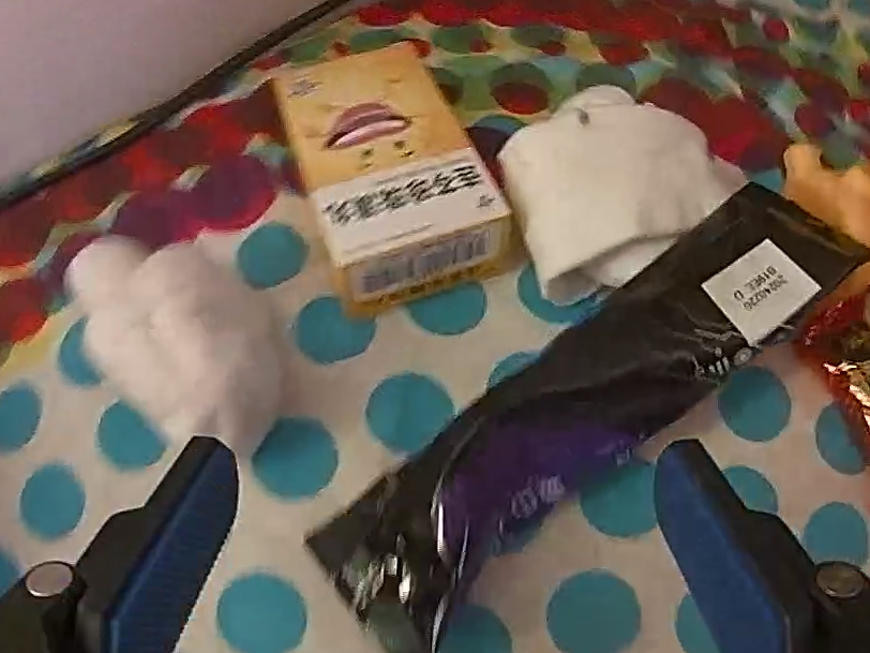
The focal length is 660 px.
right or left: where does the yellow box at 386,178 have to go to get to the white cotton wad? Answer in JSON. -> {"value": "left"}
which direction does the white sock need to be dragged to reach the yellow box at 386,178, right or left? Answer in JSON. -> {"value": "left"}
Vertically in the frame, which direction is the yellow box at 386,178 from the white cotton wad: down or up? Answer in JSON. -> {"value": "up"}
